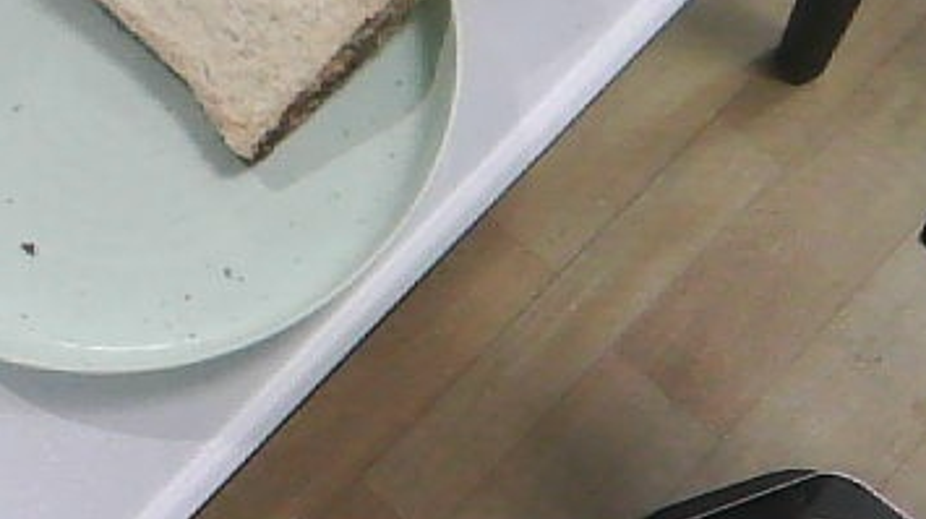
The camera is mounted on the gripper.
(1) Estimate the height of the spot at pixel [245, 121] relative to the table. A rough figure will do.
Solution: 18 mm.
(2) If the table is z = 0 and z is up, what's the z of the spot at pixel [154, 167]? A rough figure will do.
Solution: 0 mm.
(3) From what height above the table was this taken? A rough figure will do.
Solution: 332 mm.
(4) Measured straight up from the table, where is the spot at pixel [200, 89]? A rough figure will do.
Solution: 16 mm.
